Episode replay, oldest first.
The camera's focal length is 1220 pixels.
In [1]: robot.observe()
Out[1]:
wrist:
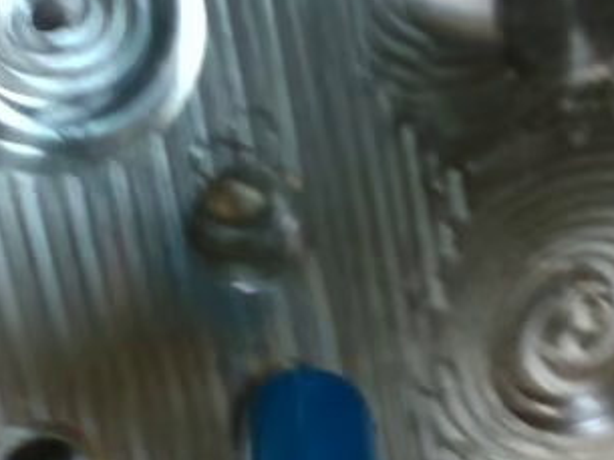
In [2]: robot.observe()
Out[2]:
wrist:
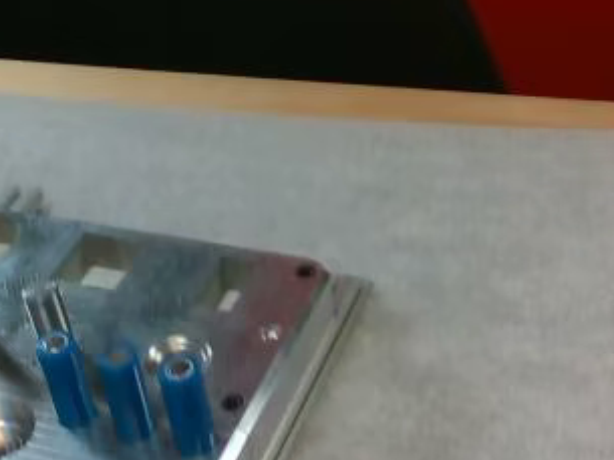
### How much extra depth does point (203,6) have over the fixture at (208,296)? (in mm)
635 mm.

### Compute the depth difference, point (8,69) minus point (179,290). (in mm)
318 mm.

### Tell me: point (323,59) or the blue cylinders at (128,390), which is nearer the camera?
The blue cylinders at (128,390).

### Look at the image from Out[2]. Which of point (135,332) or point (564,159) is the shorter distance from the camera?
Point (135,332).

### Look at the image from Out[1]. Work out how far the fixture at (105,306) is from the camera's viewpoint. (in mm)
170 mm.

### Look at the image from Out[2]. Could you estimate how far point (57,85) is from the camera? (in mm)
918 mm.

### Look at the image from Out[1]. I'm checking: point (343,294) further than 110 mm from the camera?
Yes.

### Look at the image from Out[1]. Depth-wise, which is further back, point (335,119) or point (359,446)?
Point (335,119).

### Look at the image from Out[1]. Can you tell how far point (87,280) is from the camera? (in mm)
168 mm.

